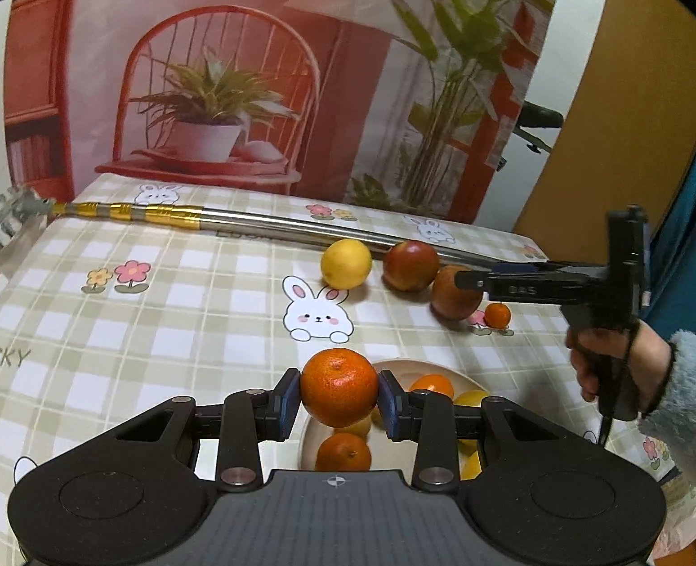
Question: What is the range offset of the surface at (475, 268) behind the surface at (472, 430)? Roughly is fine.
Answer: The surface at (475, 268) is 39 cm farther back.

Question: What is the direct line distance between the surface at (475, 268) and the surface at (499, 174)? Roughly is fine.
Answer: Looks like 77 cm.

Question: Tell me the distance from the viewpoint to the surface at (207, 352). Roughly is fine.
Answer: It's about 27 cm away.

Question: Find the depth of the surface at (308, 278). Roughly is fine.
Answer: That's 38 cm.

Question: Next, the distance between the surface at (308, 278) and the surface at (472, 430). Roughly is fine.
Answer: I'd say 31 cm.

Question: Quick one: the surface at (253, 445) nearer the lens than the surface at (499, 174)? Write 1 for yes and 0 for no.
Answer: 1

